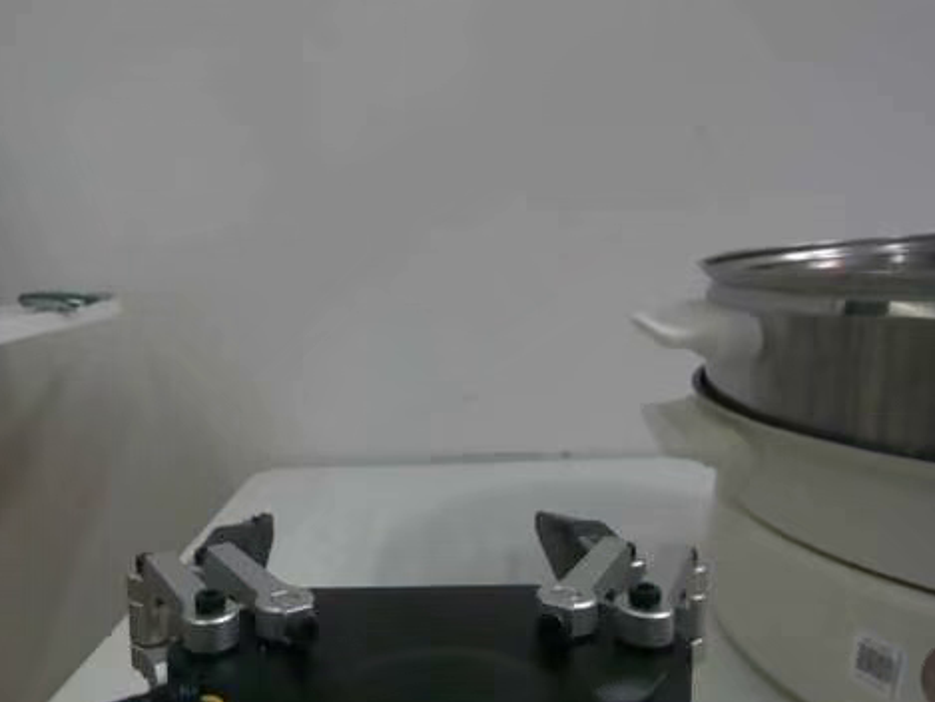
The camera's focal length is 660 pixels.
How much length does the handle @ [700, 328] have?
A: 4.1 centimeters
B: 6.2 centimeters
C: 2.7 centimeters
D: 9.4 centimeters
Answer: B
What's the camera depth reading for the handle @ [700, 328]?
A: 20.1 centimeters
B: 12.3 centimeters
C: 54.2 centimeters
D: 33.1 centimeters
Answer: D
